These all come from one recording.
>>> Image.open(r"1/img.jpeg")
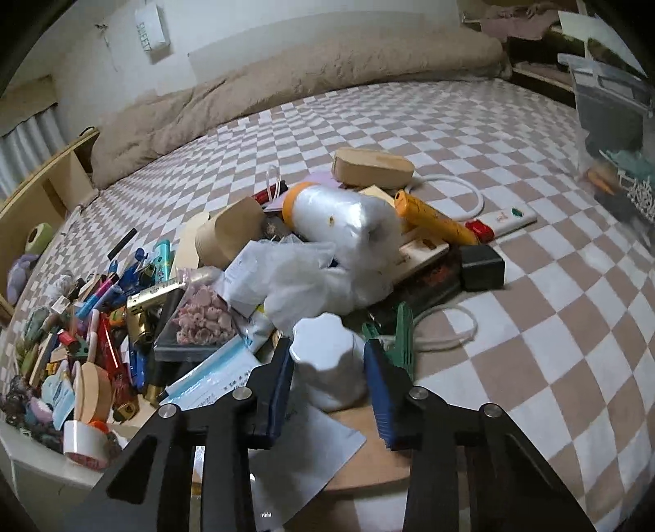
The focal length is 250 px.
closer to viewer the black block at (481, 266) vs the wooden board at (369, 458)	wooden board
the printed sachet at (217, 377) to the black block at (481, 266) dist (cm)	17.2
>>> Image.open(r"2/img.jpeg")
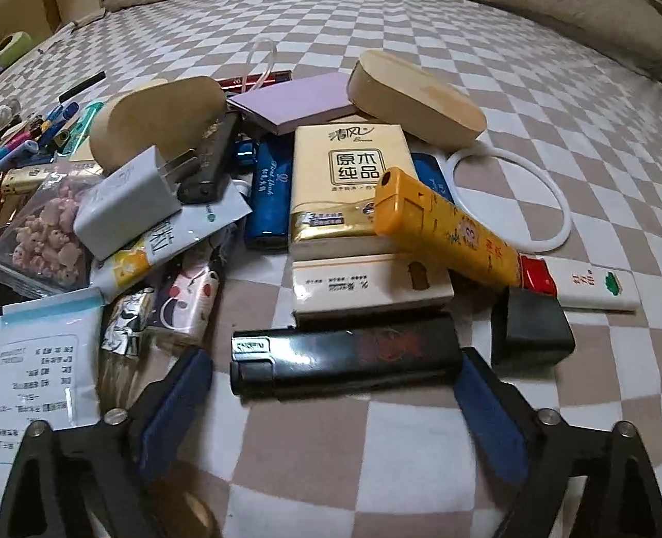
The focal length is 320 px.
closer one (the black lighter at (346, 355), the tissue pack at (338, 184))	black lighter
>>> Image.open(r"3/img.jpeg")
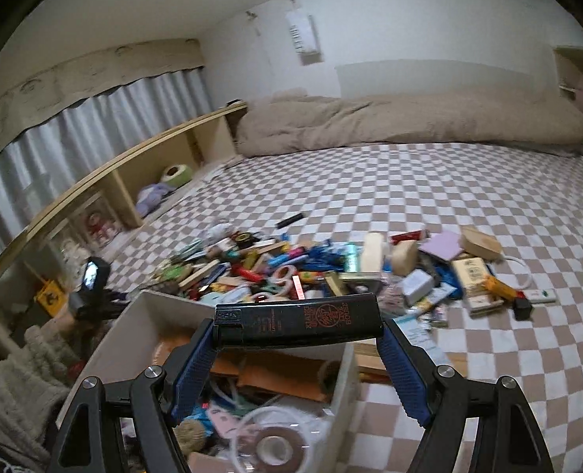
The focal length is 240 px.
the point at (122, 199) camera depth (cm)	73.1
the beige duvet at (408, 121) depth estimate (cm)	88.6
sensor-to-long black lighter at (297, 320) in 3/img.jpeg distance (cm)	10.2
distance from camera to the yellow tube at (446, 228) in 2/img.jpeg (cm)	10.7
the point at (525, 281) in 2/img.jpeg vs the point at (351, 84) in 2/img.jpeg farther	point at (351, 84) in 2/img.jpeg
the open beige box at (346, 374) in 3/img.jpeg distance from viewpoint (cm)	15.2
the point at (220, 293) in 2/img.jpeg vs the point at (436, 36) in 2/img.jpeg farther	point at (436, 36) in 2/img.jpeg
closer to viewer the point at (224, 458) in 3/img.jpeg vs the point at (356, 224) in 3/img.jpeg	point at (224, 458) in 3/img.jpeg
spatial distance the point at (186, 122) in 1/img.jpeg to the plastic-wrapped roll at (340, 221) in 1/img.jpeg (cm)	97.9
